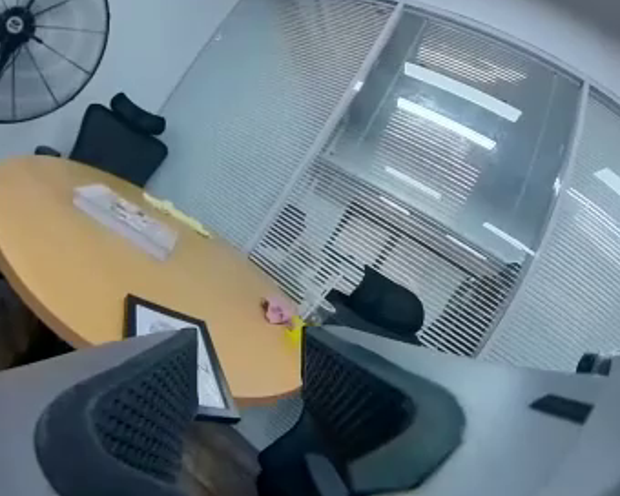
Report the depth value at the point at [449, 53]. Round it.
Close to 118 cm.
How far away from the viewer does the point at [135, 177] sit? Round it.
I'd estimate 128 cm.
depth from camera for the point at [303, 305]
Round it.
It's 76 cm away.
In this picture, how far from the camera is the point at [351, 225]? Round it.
The depth is 125 cm.
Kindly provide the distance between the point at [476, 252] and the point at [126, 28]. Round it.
I'd say 218 cm.
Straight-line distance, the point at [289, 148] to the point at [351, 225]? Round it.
About 48 cm apart.
